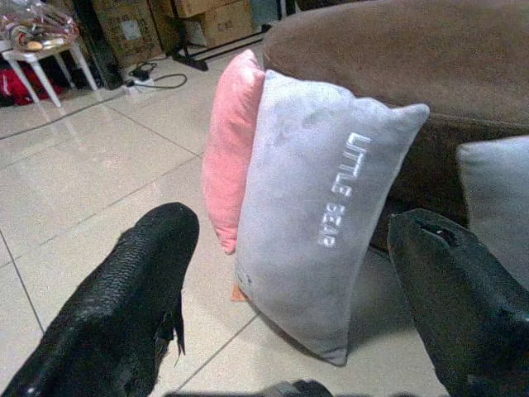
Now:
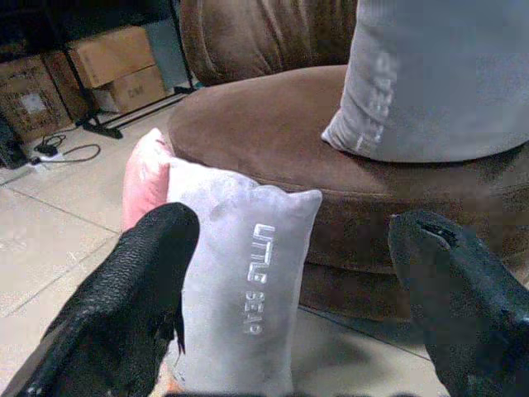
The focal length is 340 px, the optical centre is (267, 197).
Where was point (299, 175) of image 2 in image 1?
[403, 94]
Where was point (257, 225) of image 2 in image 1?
[352, 134]
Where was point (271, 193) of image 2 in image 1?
[372, 105]
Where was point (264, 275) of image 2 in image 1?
[349, 187]
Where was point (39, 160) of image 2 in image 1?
[133, 83]
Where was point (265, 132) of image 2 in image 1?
[370, 49]
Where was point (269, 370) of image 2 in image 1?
[336, 285]
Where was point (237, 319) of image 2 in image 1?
[314, 229]
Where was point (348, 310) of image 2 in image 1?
hidden
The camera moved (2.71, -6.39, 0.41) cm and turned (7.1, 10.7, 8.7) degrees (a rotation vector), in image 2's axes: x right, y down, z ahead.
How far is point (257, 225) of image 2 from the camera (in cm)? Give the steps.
Same point in image 1: (352, 134)
Lens distortion: small
With the camera's turn undone = (352, 134) rotated by (-7.1, -10.7, -8.7) degrees = (279, 171)
Parallax in y = 171 - 225 = -54 px
Pixels from centre = 171 - 197 = -26 px
Depth = (focal length * move down - pixels from centre * move ahead) / parallax = (340 * (-6.39) - (-26) * 0.41) / (-54) = (-2172.6 - (-10.66)) / (-54) = -2161.94 / (-54) = 40.0 cm
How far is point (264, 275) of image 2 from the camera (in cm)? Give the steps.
Same point in image 1: (349, 187)
Lens distortion: small
With the camera's turn undone = (349, 187) rotated by (-7.1, -10.7, -8.7) degrees = (285, 222)
Parallax in y = 222 - 275 = -53 px
Pixels from centre = 222 - 197 = 25 px
Depth = (focal length * move down - pixels from centre * move ahead) / parallax = (340 * (-6.39) - 25 * 0.41) / (-53) = (-2172.6 - 10.25) / (-53) = -2182.85 / (-53) = 41.2 cm
